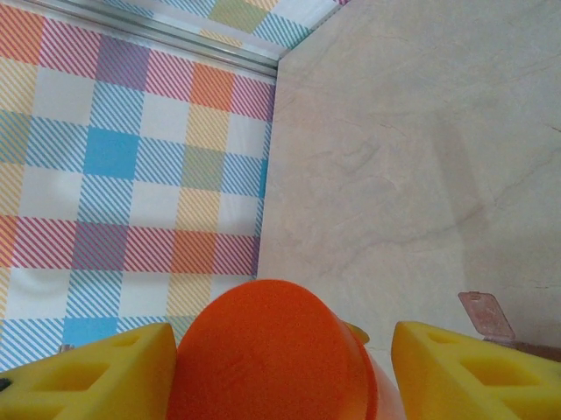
Where along the depth axis is the spot at (181, 35), counting from the camera? No need to be exact. Say it as you would aloud.
Twenty-seven inches.

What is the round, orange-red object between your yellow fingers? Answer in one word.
Cap

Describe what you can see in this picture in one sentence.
A rounded orange-red cap sits between two yellow gripper fingers, with a colourful checked surface on the left and a pale marbled surface on the right.

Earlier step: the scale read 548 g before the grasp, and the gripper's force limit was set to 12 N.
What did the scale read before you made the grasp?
548 g

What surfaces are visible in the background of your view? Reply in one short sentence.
There is a multicoloured checked surface next to a pale, marble-patterned one.

